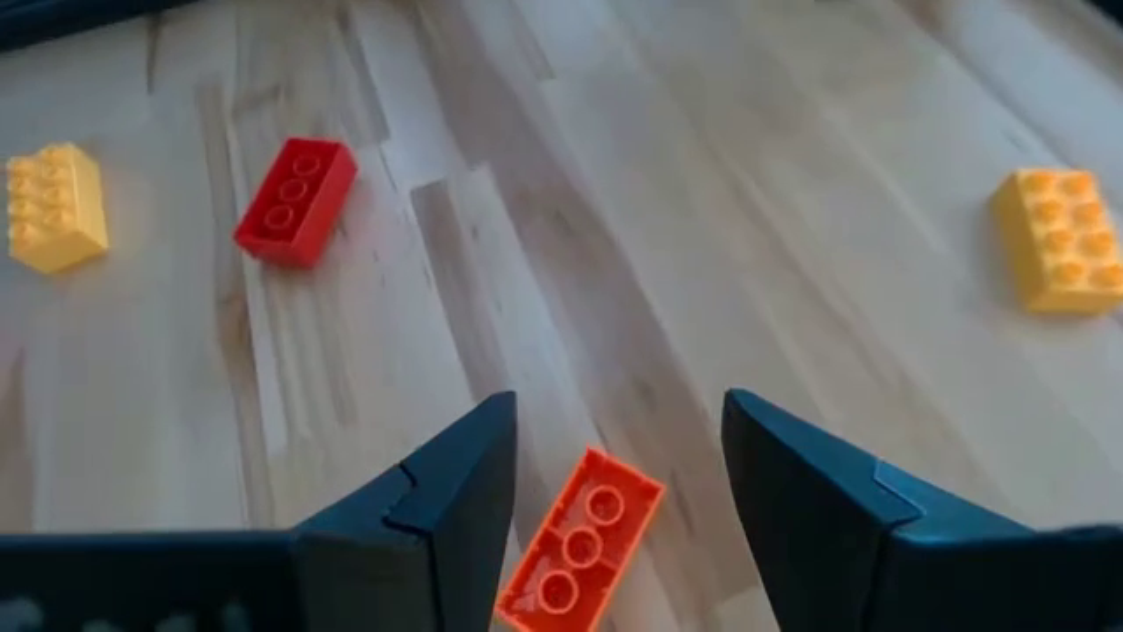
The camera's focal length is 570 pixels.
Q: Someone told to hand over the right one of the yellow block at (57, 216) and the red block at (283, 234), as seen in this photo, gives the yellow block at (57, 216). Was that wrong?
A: yes
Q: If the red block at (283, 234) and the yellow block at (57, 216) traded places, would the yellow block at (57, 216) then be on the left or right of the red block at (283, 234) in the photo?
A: right
